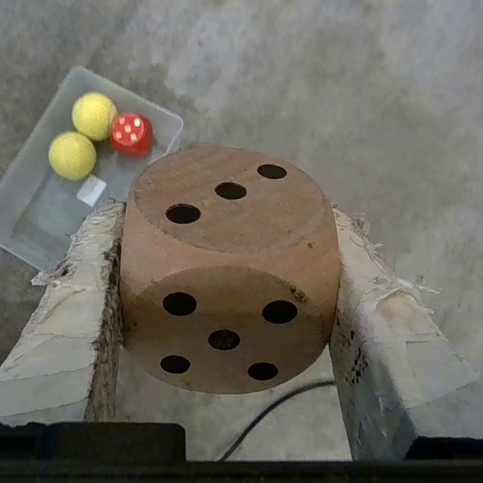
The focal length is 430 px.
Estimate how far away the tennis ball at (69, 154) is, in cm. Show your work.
Actual size ≈ 6.6 cm
Edge pixels: (50, 144), (93, 166)
Apparent size = √((93 − 50)² + (166 − 144)²) = 48 px
Depth = focal length × actual size / apparent size = 430 × 6.6 / 48 = 59.1 cm
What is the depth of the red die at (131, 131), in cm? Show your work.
Actual size ≈ 5.9 cm
Edge pixels: (129, 155), (133, 112)
Apparent size = √((133 − 129)² + (155 − 112)²) = 43 px
Depth = focal length × actual size / apparent size = 430 × 5.9 / 43 = 59.0 cm
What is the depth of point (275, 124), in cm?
65.5
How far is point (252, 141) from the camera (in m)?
0.652
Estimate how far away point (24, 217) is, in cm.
65.8
